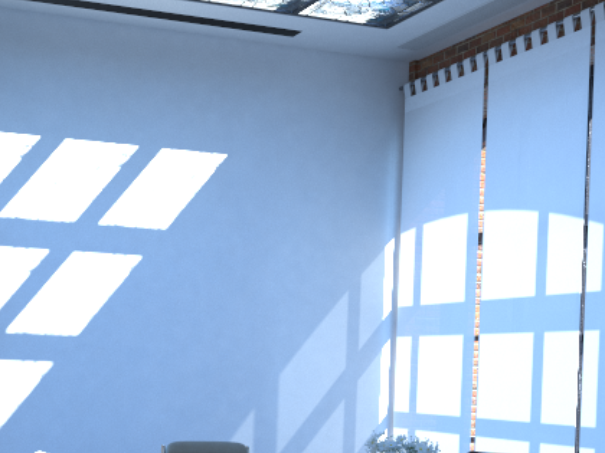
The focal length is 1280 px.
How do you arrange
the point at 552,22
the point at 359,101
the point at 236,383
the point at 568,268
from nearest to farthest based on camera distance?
the point at 568,268 < the point at 552,22 < the point at 236,383 < the point at 359,101

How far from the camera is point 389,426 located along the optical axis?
10.7 metres

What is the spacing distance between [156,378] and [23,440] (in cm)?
115

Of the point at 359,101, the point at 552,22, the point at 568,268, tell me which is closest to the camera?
the point at 568,268

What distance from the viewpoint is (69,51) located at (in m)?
9.87

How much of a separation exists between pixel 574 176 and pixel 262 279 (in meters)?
2.81

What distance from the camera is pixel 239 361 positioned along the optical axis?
10.2 metres

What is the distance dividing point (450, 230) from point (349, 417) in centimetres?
179

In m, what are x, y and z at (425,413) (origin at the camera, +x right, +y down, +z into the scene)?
(0.98, 1.48, 10.11)

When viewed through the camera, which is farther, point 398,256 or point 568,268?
point 398,256

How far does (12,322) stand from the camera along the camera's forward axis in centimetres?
948

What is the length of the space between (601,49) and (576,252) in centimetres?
130

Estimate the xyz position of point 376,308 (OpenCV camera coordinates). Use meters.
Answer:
(0.62, 0.69, 10.73)

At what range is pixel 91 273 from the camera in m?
9.77

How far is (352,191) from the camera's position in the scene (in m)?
10.7

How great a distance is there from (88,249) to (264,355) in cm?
167

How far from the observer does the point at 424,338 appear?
1024 cm

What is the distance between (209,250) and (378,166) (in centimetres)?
167

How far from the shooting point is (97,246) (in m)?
9.80

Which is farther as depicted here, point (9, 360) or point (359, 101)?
point (359, 101)

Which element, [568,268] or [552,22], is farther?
[552,22]

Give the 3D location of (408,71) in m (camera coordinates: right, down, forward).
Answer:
(0.88, -1.29, 11.05)

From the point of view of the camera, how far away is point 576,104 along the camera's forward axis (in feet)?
28.5
